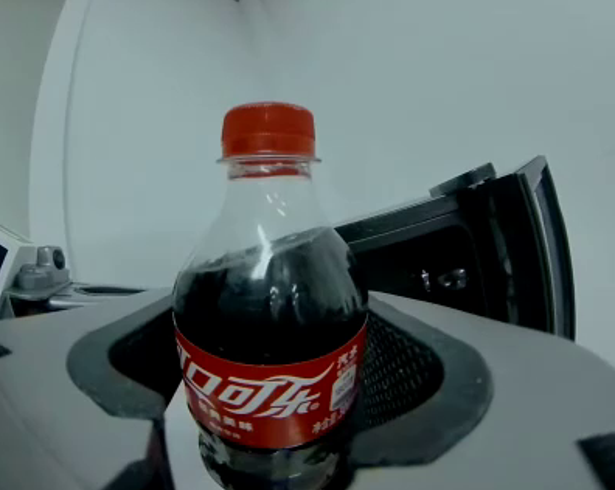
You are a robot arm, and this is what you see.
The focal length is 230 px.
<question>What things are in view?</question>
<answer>A red-capped bottle of dark soda, gripper parts with dark textured pads, a black object behind, and some grey equipment at the left edge.</answer>
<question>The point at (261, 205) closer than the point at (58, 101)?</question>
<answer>yes</answer>
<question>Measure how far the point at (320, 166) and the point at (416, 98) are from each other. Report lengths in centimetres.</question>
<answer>50.2 centimeters</answer>
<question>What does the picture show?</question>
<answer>A close wrist-camera view shows a cola bottle with a red label and Chinese writing between the gripper's dark pads, against a pale background.</answer>
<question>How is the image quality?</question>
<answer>The image is a little soft and grainy, with cool, even lighting and a few bright reflections on the bottle.</answer>
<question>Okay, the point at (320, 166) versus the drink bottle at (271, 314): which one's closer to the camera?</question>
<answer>the drink bottle at (271, 314)</answer>
